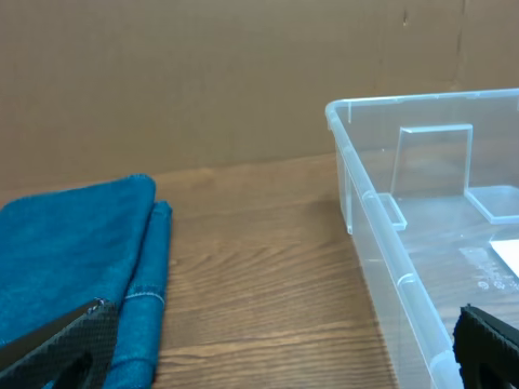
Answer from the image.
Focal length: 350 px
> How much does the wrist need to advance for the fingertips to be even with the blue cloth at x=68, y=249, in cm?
21.4cm
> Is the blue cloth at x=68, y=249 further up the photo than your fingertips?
Yes
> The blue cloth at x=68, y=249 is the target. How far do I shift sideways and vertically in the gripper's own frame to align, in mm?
Left 213mm and down 127mm
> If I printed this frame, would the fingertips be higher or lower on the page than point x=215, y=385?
Higher
